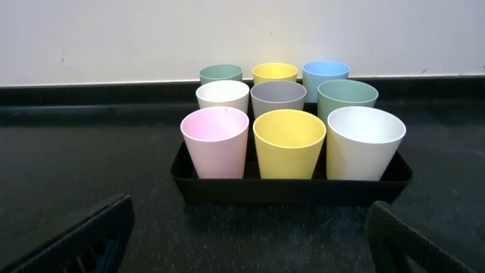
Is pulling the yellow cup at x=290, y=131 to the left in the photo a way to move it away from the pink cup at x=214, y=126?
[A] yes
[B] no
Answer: B
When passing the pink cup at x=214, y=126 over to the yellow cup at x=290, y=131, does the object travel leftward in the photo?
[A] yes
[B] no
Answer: B
